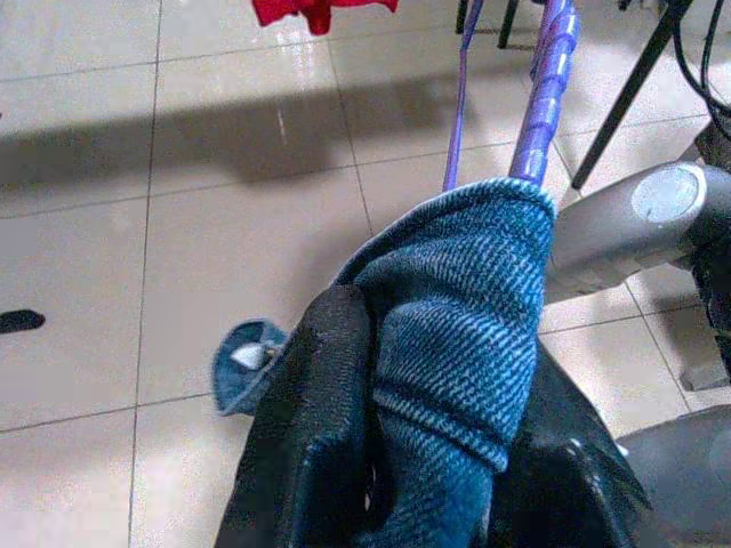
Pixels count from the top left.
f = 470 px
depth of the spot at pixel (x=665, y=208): 37 cm
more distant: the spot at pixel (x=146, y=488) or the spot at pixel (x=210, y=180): the spot at pixel (x=210, y=180)
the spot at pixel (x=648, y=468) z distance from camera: 37 cm
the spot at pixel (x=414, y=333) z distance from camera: 6 cm
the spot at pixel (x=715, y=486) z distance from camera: 33 cm
